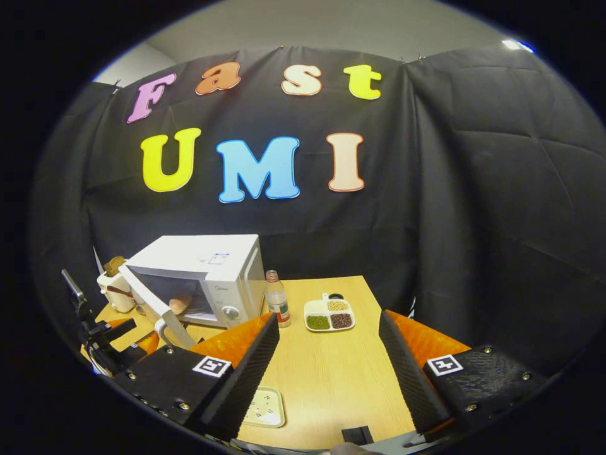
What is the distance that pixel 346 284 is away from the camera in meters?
0.756

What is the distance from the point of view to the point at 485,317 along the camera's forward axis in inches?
16.49

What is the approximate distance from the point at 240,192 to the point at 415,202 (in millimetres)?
794

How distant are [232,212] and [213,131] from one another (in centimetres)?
42.6

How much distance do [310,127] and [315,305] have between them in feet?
2.646

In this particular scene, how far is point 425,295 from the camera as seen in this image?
69.8cm

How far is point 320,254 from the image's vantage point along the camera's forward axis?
914mm

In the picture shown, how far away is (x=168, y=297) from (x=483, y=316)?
110.3 cm

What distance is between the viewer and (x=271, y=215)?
863 mm

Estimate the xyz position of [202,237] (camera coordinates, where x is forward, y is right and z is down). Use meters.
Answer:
(0.667, -0.365, 0.040)

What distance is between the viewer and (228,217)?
33.34 inches

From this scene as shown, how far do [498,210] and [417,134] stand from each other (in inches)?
21.98

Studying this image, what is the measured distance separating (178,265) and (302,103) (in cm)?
86.1

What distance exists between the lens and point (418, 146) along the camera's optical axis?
746mm

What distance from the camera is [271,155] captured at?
0.804 m

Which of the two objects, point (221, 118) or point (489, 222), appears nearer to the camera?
point (489, 222)

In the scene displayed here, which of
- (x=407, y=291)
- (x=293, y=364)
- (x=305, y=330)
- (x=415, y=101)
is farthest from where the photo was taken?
(x=407, y=291)

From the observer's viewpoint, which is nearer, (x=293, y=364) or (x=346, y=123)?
(x=293, y=364)

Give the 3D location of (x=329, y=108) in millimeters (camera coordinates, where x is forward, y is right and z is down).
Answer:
(772, 103, -618)

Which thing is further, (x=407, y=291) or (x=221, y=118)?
(x=407, y=291)

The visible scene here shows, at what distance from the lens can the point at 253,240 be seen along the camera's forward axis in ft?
2.172

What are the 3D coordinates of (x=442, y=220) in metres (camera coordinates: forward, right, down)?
(0.645, 0.531, -0.032)

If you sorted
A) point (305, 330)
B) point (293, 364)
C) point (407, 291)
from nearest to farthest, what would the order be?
point (293, 364)
point (305, 330)
point (407, 291)
